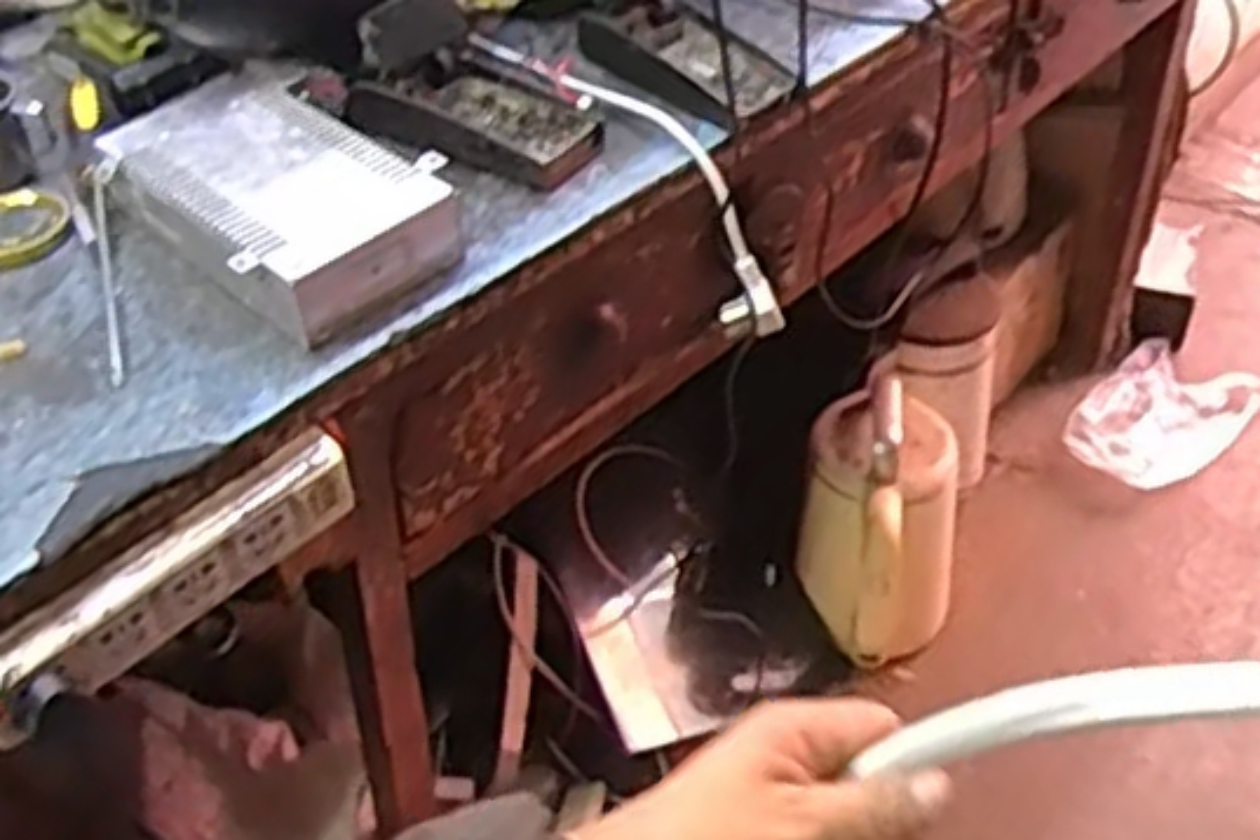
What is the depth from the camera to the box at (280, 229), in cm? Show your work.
Opposite edges: (154, 110), (413, 289)
Physical size parallel to the image plane ≈ 19.4 cm
Size in the image = √((413 − 154)² + (289 − 110)²) = 315 px
Focal length ≈ 1410 px
Depth = focal length × physical size ÷ size in the image = 1410 × 19.4 ÷ 315 = 86.8 cm
